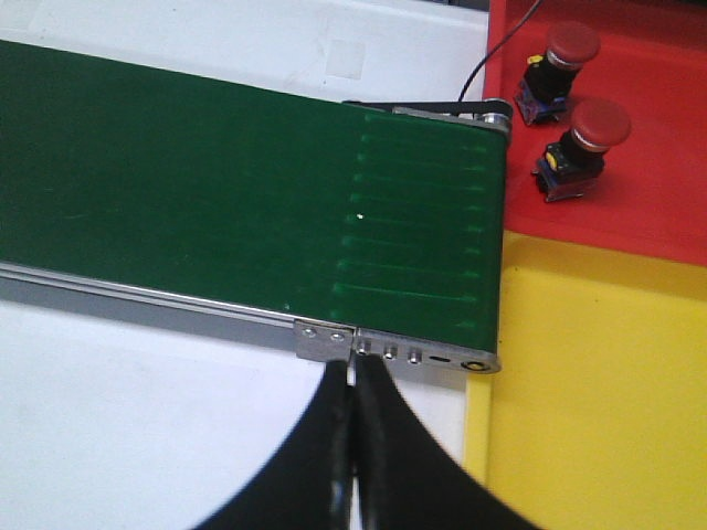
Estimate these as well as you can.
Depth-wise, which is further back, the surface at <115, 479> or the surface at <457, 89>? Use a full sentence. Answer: As for the surface at <115, 479> and the surface at <457, 89>, the farther away is the surface at <457, 89>.
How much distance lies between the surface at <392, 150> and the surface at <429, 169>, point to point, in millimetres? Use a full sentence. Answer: Between the surface at <392, 150> and the surface at <429, 169>, the distance is 26mm.
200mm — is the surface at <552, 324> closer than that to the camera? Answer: Nope.
